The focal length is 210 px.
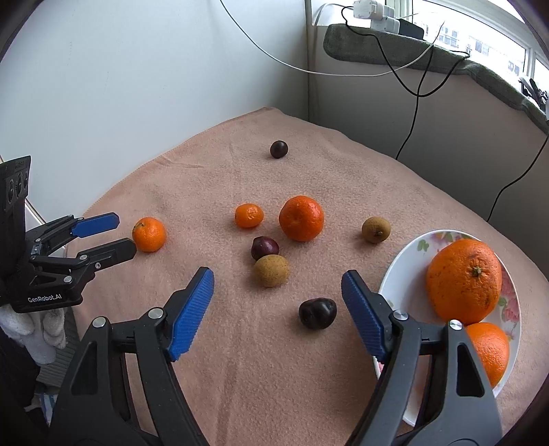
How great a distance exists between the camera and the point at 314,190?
0.786ft

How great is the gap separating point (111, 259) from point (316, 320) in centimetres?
16.0

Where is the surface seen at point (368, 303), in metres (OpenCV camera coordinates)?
(0.039, 0.036, 0.078)

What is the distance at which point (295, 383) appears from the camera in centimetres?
11.5

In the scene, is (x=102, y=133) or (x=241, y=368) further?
(x=102, y=133)

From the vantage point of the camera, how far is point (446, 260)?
0.383 ft

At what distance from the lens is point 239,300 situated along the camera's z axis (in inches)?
6.36

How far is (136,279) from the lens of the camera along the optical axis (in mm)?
173

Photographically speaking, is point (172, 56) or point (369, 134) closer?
point (172, 56)

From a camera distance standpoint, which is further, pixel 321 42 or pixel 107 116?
pixel 321 42

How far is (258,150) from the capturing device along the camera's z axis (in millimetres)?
301

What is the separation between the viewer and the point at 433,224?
192mm

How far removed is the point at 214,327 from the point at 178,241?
0.322 feet

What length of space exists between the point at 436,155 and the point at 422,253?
0.932ft

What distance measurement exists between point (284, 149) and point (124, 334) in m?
0.270

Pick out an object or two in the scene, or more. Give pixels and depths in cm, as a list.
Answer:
- dark plum (317,313): 13.1 cm
- floral plate (404,273): 14.0 cm
- brown longan-like fruit (271,270): 15.8 cm
- larger mandarin (300,218): 17.8 cm
- peach cloth (205,171): 27.8 cm
- small mandarin (249,216): 20.2 cm

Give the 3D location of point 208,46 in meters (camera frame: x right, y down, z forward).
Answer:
(-0.109, -0.274, 0.244)

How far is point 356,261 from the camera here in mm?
177
